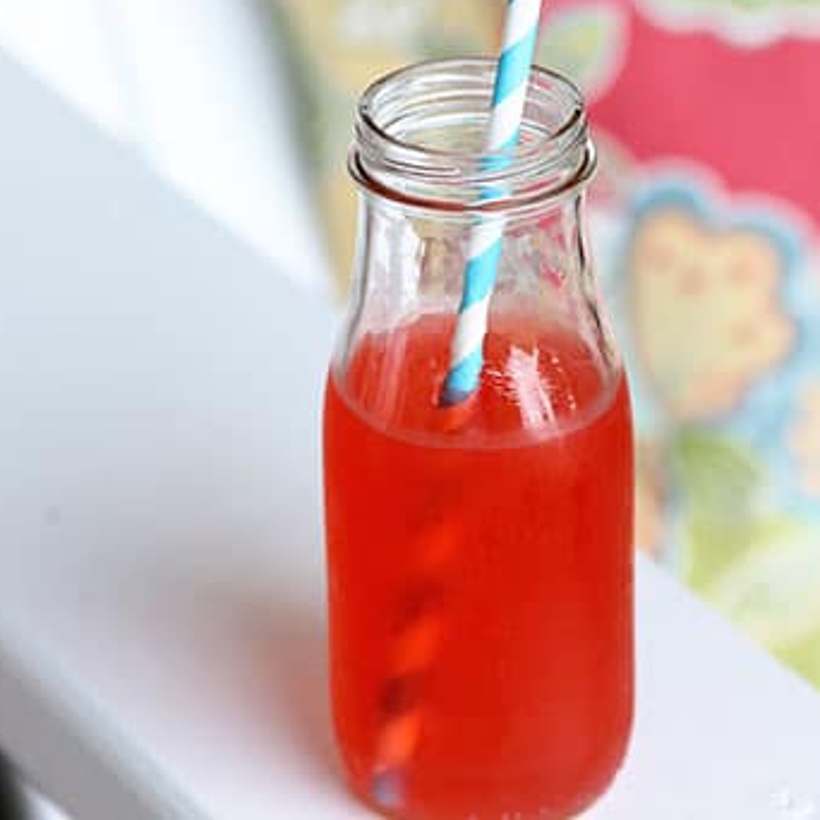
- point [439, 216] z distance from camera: 66.2 centimetres.
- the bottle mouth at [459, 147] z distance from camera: 68.9 centimetres.
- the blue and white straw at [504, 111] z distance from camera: 65.5 centimetres.
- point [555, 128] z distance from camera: 67.9 centimetres.
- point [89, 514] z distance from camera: 75.0 centimetres.
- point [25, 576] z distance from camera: 73.4 centimetres.
